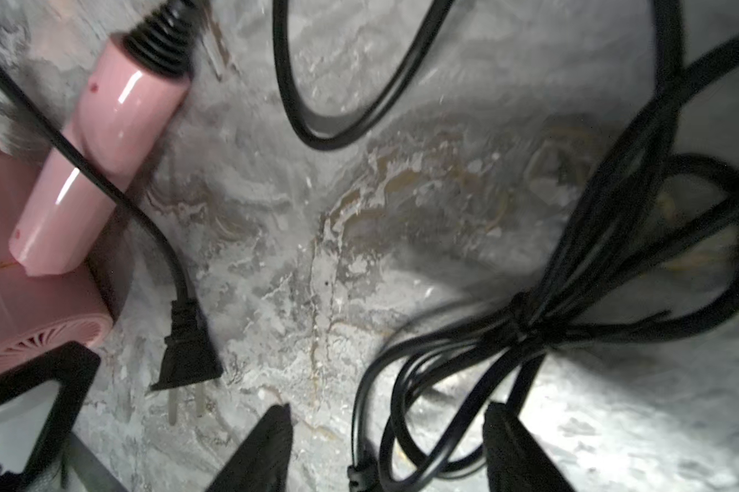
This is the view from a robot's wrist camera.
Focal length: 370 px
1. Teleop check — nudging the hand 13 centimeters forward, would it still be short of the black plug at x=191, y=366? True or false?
False
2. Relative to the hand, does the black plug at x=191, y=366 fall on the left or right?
left
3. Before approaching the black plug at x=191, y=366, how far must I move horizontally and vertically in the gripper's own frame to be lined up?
9.5 centimeters left and 4.9 centimeters down
